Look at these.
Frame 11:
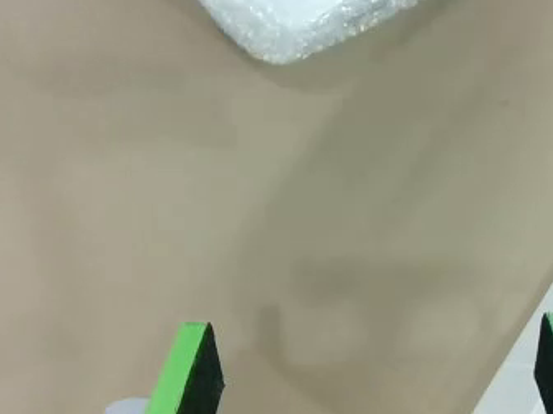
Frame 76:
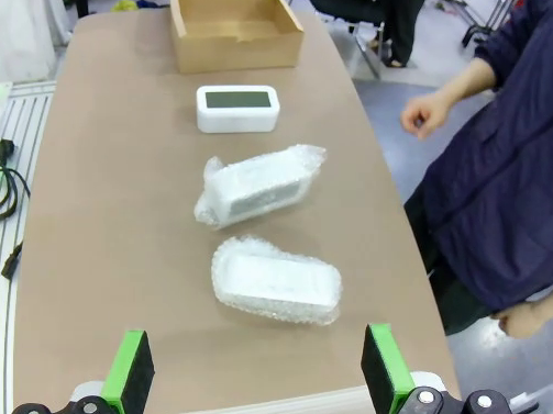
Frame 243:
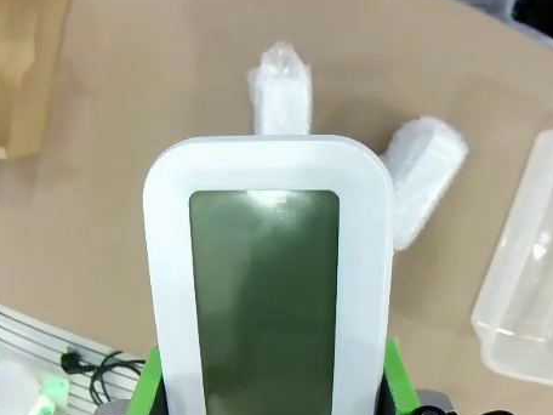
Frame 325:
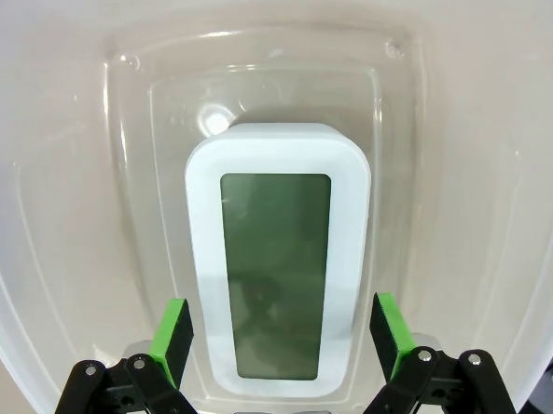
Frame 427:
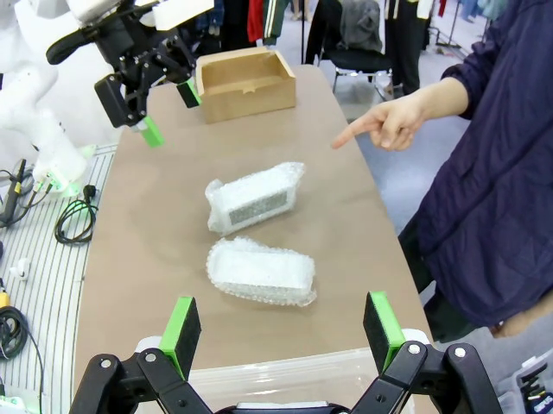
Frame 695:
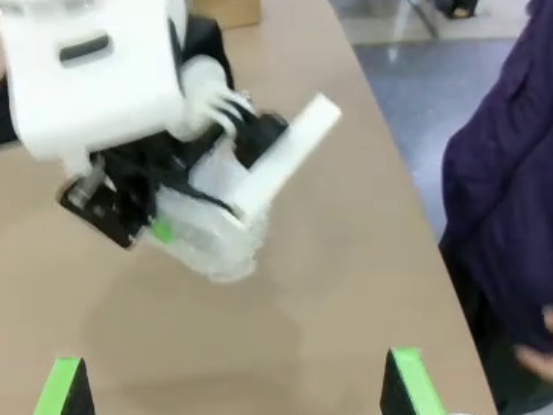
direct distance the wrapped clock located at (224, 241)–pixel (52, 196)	34 cm
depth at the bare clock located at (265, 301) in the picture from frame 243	11 cm
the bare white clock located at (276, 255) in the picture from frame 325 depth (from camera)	13 cm
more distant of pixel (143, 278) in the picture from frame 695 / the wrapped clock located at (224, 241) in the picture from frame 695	pixel (143, 278) in the picture from frame 695
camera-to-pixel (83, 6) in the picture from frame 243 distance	50 cm
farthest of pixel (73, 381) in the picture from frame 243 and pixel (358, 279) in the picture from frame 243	pixel (73, 381) in the picture from frame 243
